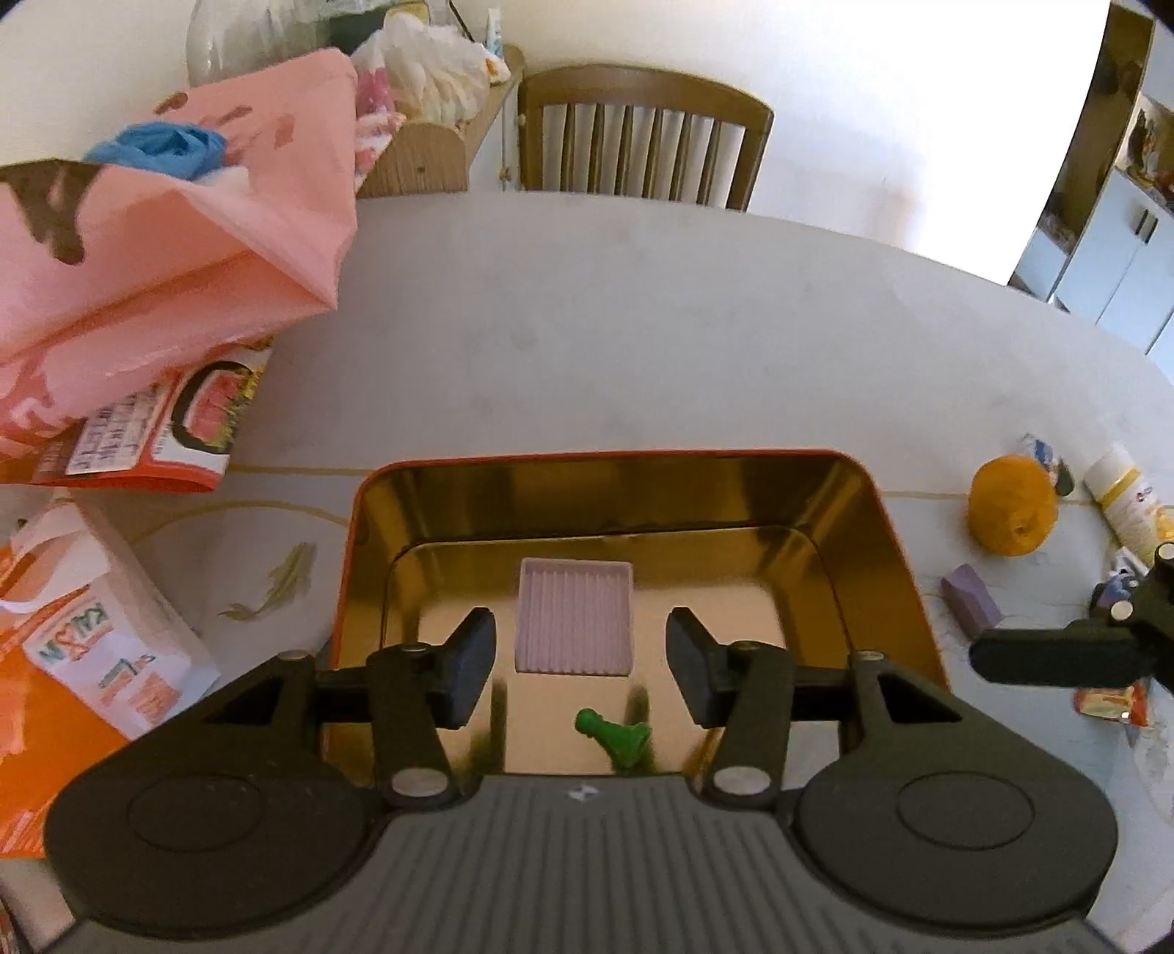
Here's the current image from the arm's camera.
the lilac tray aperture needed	4 cm
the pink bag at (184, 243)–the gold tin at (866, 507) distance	24 cm
